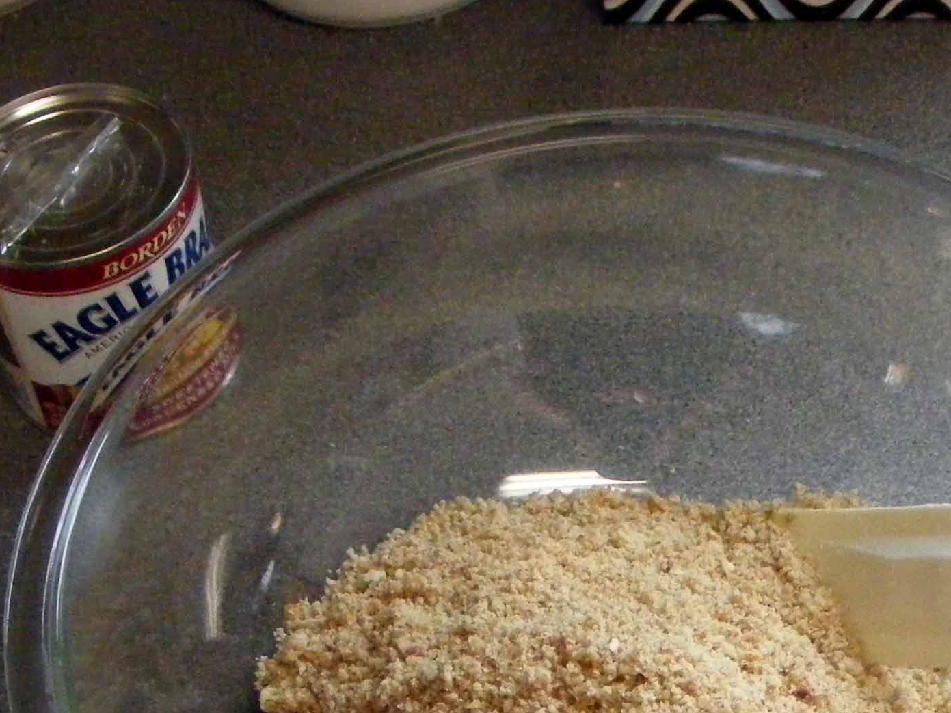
<question>What is the depth value of the large glass mixing bowl @ column 677, row 396?
Options: 32 centimeters | 66 centimeters | 138 centimeters | 15 centimeters</question>
<answer>66 centimeters</answer>
<question>Along the viewing direction, how far away is the opened can lid @ column 65, row 176?
Options: 44 centimeters | 62 centimeters | 88 centimeters | 32 centimeters</question>
<answer>62 centimeters</answer>
<question>Camera-to-spatula blade @ column 923, row 579 range?
Options: 35 centimeters | 159 centimeters | 96 centimeters | 58 centimeters</question>
<answer>58 centimeters</answer>
